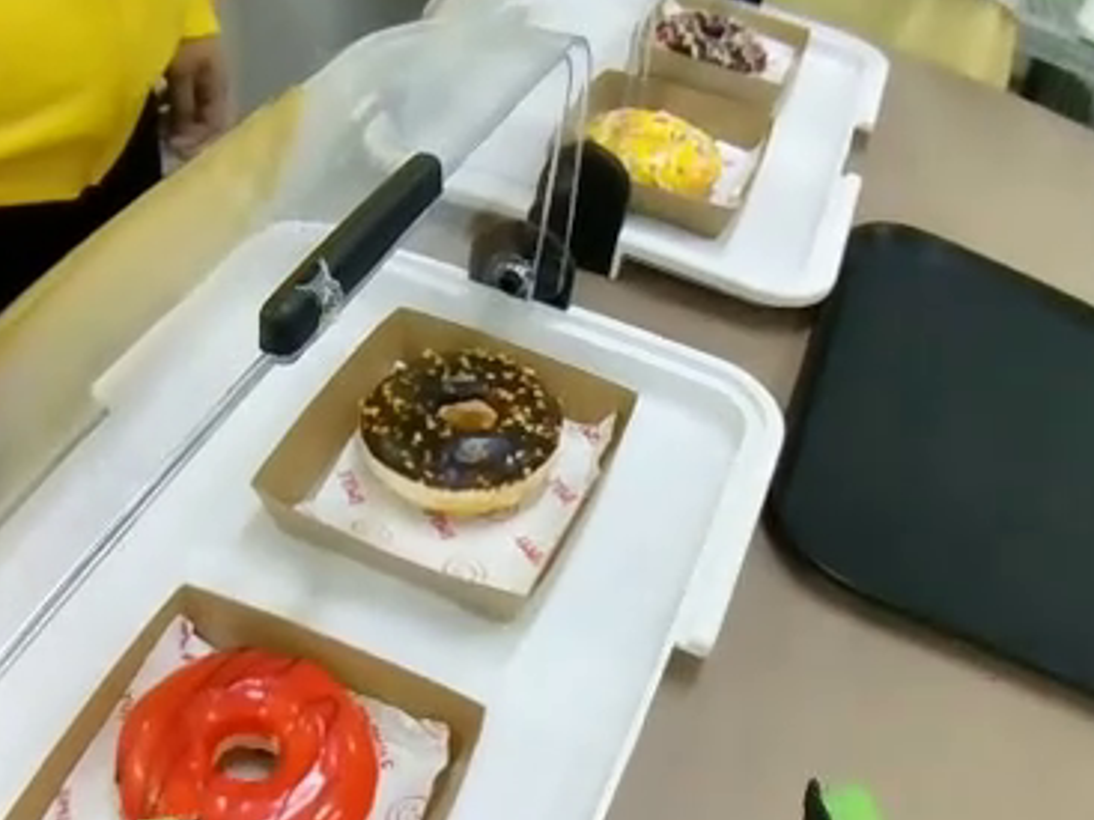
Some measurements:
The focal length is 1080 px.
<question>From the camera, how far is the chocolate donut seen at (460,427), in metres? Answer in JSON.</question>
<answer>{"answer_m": 0.496}</answer>
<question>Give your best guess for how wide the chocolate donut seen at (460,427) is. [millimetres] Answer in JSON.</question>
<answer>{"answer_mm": 88}</answer>
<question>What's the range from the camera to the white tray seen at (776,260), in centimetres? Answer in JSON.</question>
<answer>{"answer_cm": 64.2}</answer>
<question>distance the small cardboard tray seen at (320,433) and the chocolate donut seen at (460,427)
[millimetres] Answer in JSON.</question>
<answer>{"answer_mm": 64}</answer>
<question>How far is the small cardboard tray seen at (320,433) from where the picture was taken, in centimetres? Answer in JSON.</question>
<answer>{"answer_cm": 48.7}</answer>
